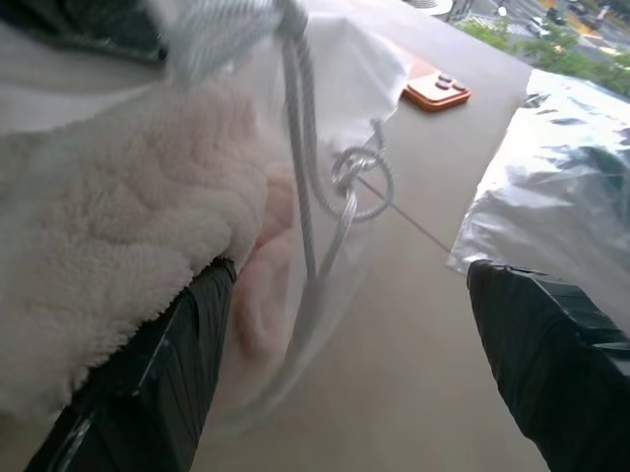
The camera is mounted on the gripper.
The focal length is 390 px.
range to the point at <245, 186> (metres) = 0.093
distance camera to the point at <40, 386> (metres) = 0.056
the point at <429, 75> camera range (metres) = 0.429
the point at <526, 359> observed depth (metres) = 0.073
the point at <578, 102> camera range (metres) = 0.378
